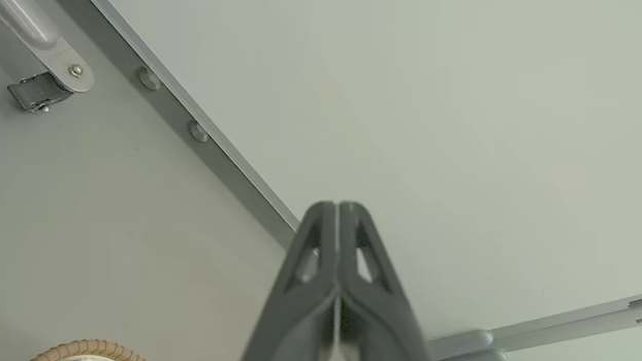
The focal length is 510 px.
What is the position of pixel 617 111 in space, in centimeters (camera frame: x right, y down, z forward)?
(36.0, -8.3, 60.1)

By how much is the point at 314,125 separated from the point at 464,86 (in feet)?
0.667

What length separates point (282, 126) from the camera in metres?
0.700

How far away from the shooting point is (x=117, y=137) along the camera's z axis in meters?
0.668

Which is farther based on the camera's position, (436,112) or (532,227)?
(532,227)

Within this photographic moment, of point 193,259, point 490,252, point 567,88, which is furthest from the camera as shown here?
point 490,252

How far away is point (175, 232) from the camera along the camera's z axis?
27.28 inches

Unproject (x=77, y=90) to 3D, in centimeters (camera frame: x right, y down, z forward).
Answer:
(-26.7, -10.0, 55.4)

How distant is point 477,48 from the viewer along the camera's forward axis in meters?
0.585

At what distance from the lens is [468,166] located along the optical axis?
68.7 cm

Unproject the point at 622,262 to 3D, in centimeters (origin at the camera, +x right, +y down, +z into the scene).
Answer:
(45.7, 12.3, 74.6)

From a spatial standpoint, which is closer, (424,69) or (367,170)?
(424,69)

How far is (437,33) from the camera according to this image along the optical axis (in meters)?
0.583

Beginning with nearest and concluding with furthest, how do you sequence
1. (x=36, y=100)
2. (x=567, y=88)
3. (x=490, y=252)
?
(x=36, y=100) → (x=567, y=88) → (x=490, y=252)

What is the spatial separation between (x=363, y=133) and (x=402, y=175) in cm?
8.8

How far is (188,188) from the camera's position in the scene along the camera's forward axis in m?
0.746

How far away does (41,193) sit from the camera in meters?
0.552

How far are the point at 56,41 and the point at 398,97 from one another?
0.403 meters

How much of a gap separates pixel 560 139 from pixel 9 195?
2.123 feet

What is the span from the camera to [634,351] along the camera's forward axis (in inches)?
33.73

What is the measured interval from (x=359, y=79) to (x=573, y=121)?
0.270m

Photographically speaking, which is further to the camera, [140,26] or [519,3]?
[140,26]

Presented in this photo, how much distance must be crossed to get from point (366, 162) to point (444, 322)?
1.223 ft
